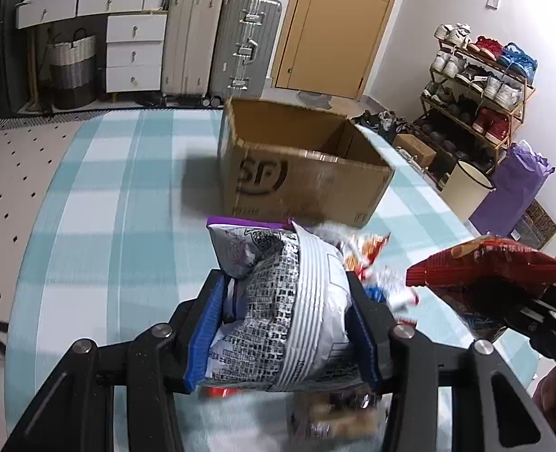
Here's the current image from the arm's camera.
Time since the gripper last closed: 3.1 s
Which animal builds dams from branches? The beaver.
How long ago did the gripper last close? The gripper last closed 3.1 s ago.
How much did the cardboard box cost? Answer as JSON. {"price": null, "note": "can't tell from the photo"}
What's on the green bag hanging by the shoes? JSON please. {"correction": "The bag near the shoes is purple, not green, and nothing can be made out on it."}
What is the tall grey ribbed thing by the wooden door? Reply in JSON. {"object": "suitcase"}
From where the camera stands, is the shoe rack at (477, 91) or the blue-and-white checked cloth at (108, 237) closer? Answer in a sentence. In the comparison between the shoe rack at (477, 91) and the blue-and-white checked cloth at (108, 237), the closer to the camera is the blue-and-white checked cloth.
